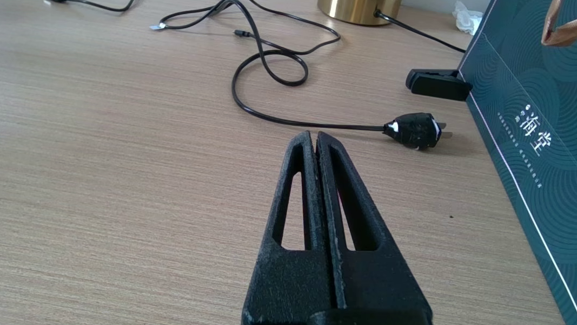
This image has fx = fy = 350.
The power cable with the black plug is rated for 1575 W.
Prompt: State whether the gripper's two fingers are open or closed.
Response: The gripper's fingers are closed together.

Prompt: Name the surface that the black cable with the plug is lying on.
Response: A wood-grain tabletop

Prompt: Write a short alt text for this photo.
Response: A black gripper points across a wooden table towards loose black cables, with a patterned teal package on the right.

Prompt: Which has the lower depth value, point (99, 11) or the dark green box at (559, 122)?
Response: The dark green box at (559, 122)

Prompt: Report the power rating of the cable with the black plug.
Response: 1575 W

